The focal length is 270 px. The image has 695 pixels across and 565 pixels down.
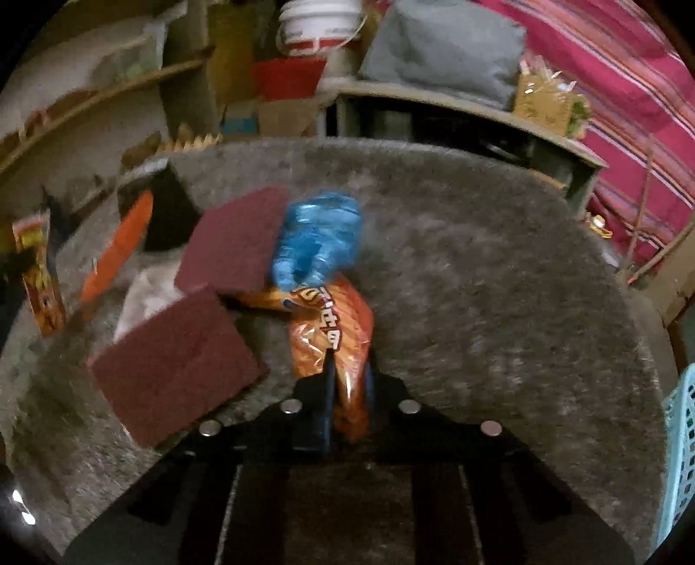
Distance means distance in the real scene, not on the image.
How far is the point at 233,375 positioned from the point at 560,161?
0.857 meters

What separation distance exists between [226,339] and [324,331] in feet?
0.166

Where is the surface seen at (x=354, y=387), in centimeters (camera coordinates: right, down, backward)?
(0.2, 4.1, -10.3)

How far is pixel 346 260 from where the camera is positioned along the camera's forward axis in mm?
139

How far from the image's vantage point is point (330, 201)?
15.3 centimetres

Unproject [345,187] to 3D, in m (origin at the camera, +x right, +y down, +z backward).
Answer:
(-0.003, -0.098, -0.257)

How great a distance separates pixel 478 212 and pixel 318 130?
49.1cm

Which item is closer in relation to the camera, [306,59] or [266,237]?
[266,237]

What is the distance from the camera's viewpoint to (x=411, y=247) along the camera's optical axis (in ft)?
0.645

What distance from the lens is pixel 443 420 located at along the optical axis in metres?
0.070

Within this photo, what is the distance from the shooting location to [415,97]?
531 mm

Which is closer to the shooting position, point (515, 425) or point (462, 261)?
point (515, 425)

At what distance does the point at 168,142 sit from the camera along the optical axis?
66.3cm

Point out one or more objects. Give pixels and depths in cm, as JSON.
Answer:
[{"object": "grey felt table", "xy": [478, 282], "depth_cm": 17.2}, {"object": "crumpled blue plastic bag", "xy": [319, 236], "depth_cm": 13.6}, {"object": "orange snack bag", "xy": [332, 330], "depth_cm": 11.9}]

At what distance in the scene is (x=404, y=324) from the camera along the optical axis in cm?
15.1

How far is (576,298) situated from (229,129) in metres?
0.861

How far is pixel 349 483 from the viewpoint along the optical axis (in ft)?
0.304

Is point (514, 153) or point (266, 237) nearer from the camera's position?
point (266, 237)
